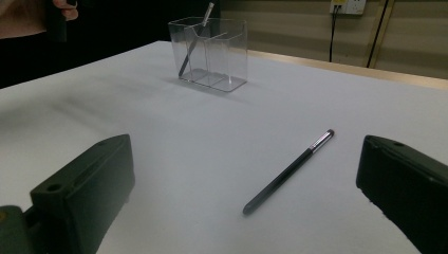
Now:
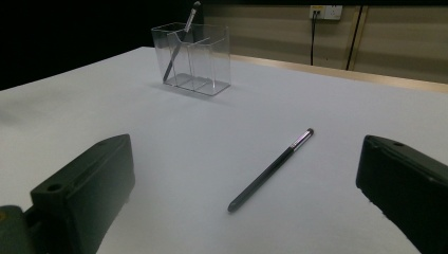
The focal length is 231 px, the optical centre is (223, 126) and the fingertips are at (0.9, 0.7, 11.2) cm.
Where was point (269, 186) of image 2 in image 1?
[286, 189]
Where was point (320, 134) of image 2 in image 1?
[341, 136]
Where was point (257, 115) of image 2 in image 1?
[274, 114]
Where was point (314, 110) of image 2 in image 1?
[334, 110]
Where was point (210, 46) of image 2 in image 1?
[228, 40]
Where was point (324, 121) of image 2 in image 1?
[345, 121]
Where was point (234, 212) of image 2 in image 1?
[249, 214]
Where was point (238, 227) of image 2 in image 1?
[252, 229]
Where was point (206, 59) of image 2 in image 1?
[223, 55]
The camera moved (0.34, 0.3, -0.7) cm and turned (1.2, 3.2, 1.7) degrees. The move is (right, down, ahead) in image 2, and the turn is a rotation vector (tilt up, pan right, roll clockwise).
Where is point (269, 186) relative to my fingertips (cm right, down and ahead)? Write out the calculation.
Match in image 1: (286, 189)
Lens distortion: small
With the camera's turn undone = (286, 189) rotated by (-1.2, -3.2, -1.7) degrees = (275, 192)
Shift in x = 275 - 269 = 6 px, too small to triangulate
Depth ≈ 21.7 cm
Right of the camera = (x - centre x) * depth / focal length = (269 - 223) * 21.7 / 231 = 4.3 cm
Down from the camera = (y - centre y) * depth / focal length = (186 - 126) * 21.7 / 231 = 5.6 cm
From the fingertips = (right, down, depth) - fingertips = (4.3, 5.6, 21.7) - (0.9, 0.7, 11.2) = (3.4, 4.9, 10.5) cm
If I closed now, would that point be between the fingertips? no
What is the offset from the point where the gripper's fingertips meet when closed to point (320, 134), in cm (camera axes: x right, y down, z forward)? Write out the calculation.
Match in image 1: (341, 136)
Lens distortion: small
With the camera's turn undone = (341, 136) rotated by (-1.2, -3.2, -1.7) degrees = (326, 137)
Shift in x = 326 - 320 = 6 px, too small to triangulate
Depth ≈ 27.7 cm
Right of the camera = (x - centre x) * depth / focal length = (320 - 223) * 27.7 / 231 = 11.6 cm
Down from the camera = (y - centre y) * depth / focal length = (134 - 126) * 27.7 / 231 = 1.0 cm
From the fingertips = (right, down, depth) - fingertips = (11.6, 1.0, 27.7) - (0.9, 0.7, 11.2) = (10.7, 0.3, 16.5) cm
If I closed now, would that point be between the fingertips? no
